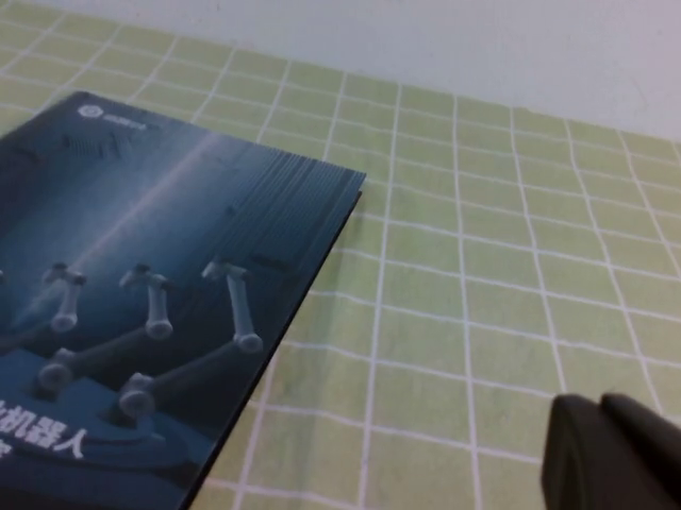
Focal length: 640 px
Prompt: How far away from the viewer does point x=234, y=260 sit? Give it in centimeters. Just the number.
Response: 33.8

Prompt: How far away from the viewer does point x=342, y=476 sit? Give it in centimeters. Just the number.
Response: 25.9

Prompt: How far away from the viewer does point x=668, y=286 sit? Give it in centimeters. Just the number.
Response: 39.5

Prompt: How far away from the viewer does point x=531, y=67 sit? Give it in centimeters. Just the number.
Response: 52.3

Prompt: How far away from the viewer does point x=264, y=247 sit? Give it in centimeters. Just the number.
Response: 35.0

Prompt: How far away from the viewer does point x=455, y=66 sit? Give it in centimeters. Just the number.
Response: 52.9

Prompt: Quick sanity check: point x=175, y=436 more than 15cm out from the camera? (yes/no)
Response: yes

